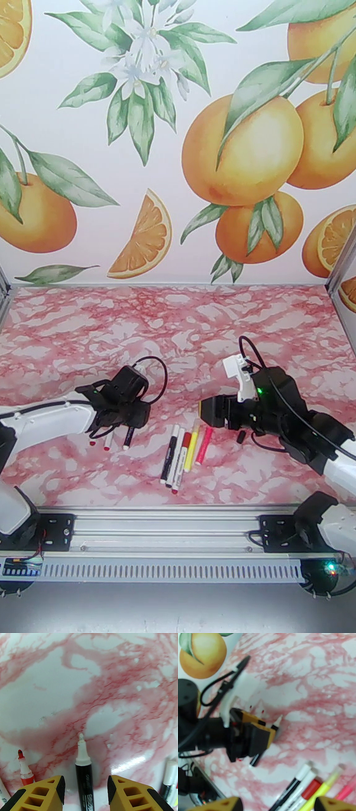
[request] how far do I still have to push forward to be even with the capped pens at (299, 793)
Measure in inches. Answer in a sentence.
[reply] That'd be 4.4 inches.
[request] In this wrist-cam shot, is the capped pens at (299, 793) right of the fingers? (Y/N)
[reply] Y.
